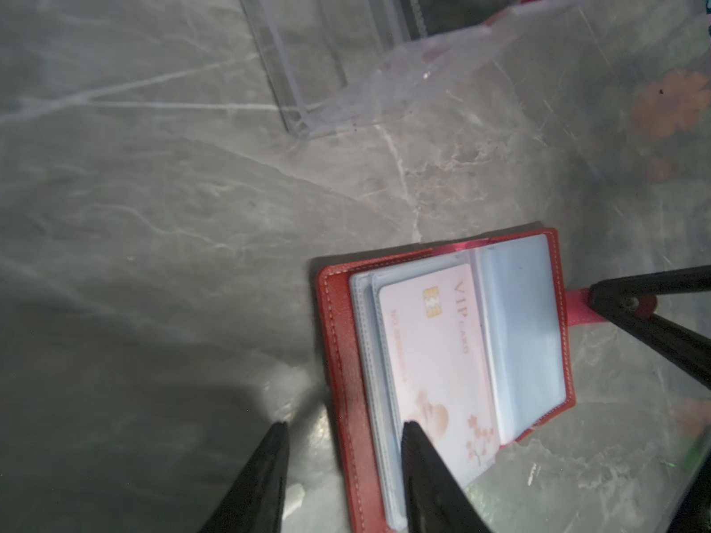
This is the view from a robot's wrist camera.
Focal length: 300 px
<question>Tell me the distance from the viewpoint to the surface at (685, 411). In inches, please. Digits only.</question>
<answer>11.6</answer>
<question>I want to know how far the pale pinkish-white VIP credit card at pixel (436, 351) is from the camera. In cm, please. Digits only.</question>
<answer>13.3</answer>
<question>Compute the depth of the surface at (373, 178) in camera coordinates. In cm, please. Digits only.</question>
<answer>13.3</answer>
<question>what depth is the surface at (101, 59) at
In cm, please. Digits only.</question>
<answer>9.0</answer>
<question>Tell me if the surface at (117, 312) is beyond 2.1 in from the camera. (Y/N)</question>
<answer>Y</answer>
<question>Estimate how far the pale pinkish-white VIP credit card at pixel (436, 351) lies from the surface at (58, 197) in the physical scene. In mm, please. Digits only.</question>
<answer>141</answer>
